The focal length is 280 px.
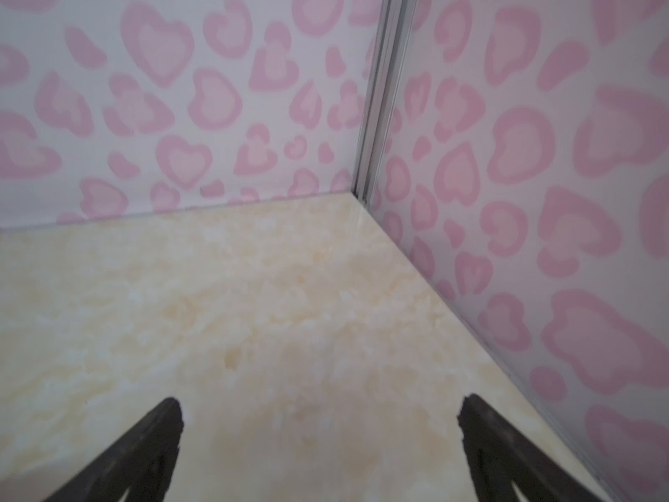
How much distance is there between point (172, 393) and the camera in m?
0.22

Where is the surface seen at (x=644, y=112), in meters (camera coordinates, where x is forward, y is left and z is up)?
(0.220, -0.227, 0.095)

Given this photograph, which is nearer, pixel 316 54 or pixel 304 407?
pixel 304 407

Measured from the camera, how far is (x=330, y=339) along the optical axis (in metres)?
0.28

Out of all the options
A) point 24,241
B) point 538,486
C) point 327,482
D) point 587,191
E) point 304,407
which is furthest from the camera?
point 24,241

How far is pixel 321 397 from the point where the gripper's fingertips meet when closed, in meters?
0.16

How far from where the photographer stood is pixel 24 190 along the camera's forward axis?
1.109ft

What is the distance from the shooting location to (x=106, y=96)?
0.32m

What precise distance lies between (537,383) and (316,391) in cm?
25.2

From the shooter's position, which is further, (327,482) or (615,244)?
(615,244)

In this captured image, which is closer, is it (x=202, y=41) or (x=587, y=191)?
(x=587, y=191)

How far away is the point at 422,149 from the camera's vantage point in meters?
0.41

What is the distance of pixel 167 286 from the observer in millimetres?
300

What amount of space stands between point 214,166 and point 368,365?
346mm

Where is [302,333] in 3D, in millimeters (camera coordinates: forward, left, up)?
(280, 33, -77)

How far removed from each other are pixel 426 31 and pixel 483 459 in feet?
1.46

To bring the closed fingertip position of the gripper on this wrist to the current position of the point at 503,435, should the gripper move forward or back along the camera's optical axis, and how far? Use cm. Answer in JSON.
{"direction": "back", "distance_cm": 1.9}

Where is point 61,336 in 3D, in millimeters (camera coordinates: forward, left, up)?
(242, 248, -73)

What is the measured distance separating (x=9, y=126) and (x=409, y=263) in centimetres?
49.9

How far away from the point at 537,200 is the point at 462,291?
5.64 inches

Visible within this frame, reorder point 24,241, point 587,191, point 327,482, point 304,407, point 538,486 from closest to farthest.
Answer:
point 538,486 < point 327,482 < point 304,407 < point 587,191 < point 24,241

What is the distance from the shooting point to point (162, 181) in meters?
0.40

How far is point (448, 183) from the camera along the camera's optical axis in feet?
1.26

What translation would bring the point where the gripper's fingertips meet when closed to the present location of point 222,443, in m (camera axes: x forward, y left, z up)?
(0.108, 0.076, -0.082)

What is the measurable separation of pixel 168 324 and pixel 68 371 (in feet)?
0.26

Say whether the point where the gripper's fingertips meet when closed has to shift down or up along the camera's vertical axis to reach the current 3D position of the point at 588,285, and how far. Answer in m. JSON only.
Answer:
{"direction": "up", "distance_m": 0.021}

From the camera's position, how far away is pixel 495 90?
0.31 meters
